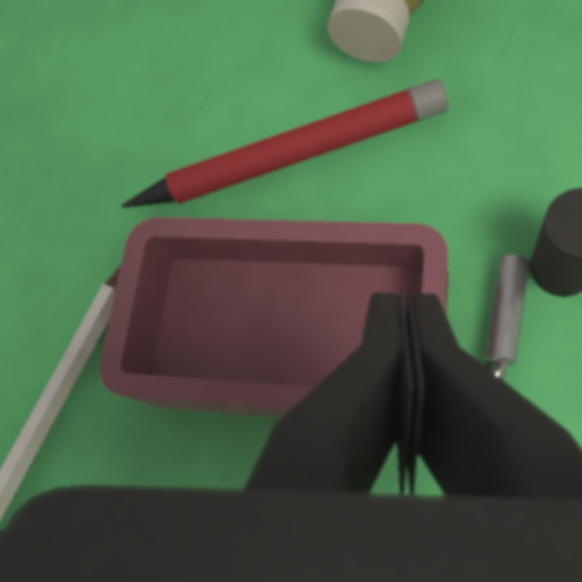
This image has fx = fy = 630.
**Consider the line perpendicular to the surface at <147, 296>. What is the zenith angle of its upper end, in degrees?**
About 90 deg

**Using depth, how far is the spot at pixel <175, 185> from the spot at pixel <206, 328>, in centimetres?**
About 6.1 centimeters

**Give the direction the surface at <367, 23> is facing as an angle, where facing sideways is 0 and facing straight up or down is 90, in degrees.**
About 0 deg

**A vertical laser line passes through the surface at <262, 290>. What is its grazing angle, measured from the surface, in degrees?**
About 90 deg

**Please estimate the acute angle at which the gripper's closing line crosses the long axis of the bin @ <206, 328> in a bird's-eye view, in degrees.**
About 4 deg

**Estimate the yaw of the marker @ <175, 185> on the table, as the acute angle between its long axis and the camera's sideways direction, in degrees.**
About 15 deg

